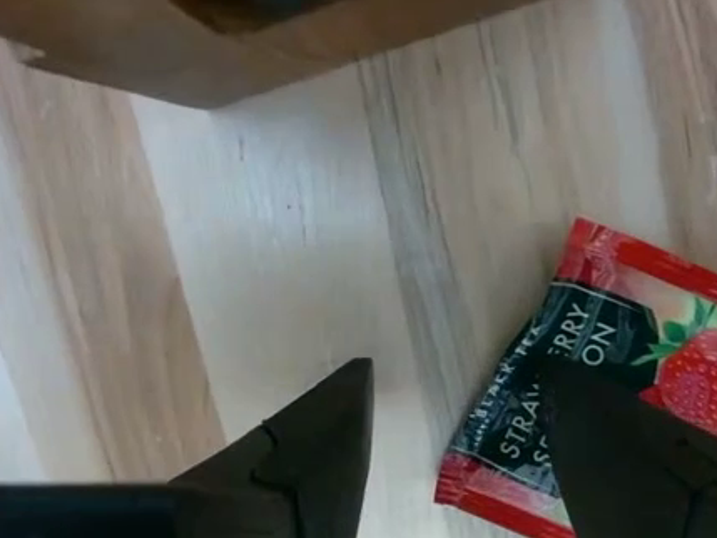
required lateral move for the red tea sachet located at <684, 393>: Right
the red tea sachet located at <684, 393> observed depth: 10 cm
